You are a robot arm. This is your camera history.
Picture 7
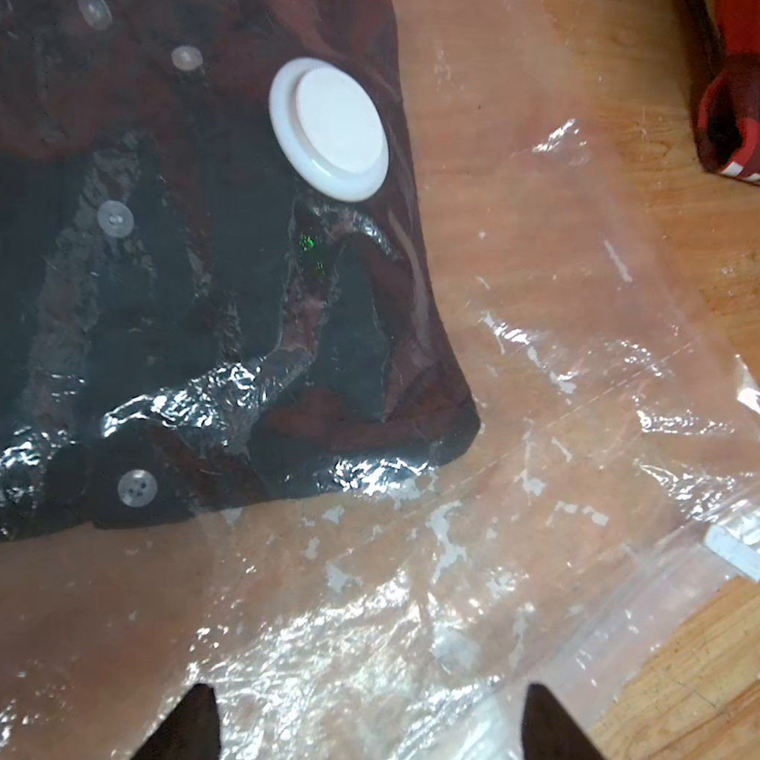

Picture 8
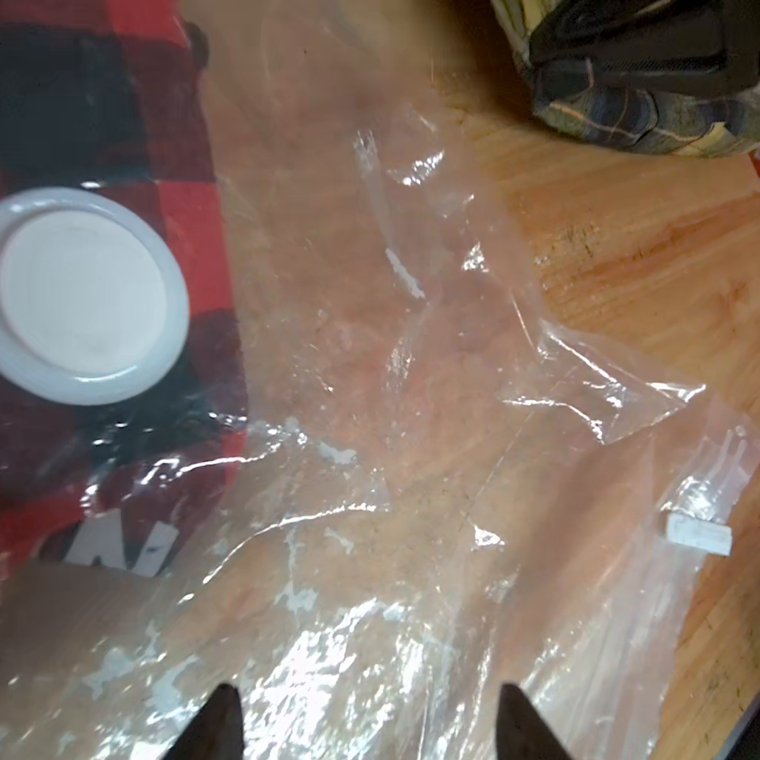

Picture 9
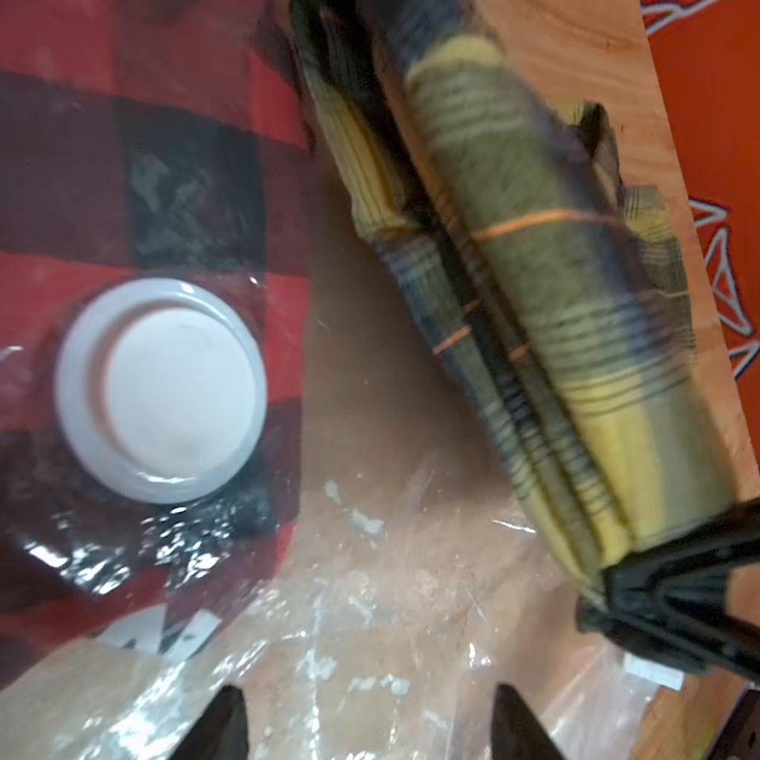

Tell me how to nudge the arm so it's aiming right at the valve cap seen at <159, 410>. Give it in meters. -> 0.050 left, 0.037 up
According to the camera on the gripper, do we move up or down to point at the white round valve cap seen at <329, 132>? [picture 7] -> up
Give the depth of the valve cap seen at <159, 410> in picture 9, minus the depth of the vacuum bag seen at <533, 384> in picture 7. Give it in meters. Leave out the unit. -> -0.130
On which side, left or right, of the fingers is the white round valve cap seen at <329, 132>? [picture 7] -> left
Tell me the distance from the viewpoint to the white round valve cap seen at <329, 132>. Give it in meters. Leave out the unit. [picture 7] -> 0.182
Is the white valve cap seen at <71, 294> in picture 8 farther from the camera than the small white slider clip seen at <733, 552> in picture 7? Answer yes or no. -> No.
